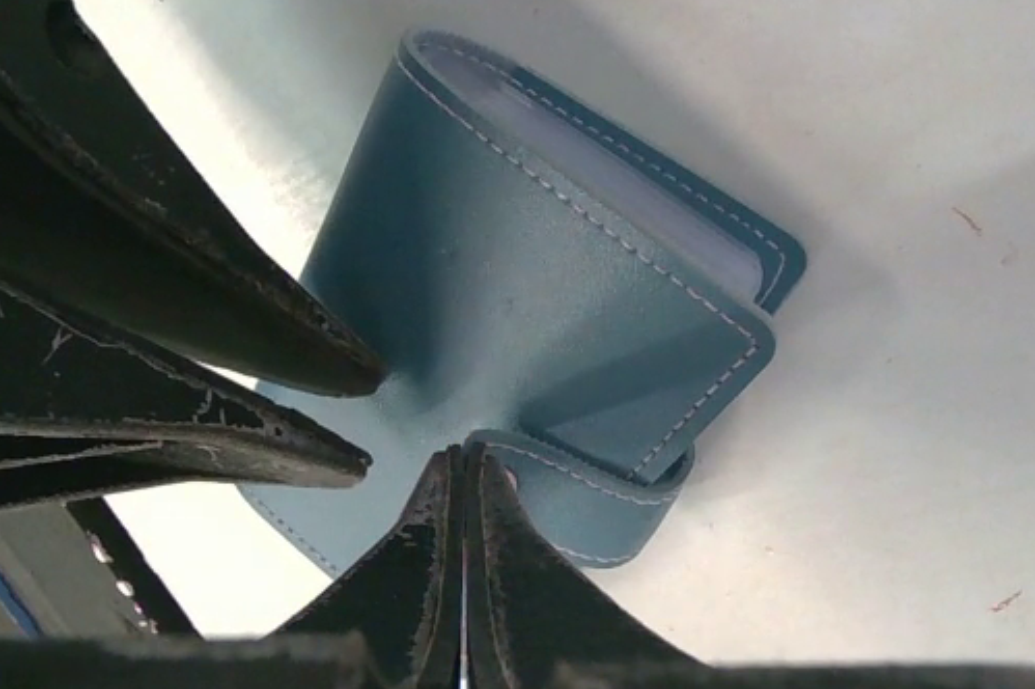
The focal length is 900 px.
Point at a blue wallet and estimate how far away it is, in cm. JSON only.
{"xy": [561, 285], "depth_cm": 14.0}
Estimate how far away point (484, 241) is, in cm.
14.4
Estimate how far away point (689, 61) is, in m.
0.140
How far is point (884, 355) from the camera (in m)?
0.147
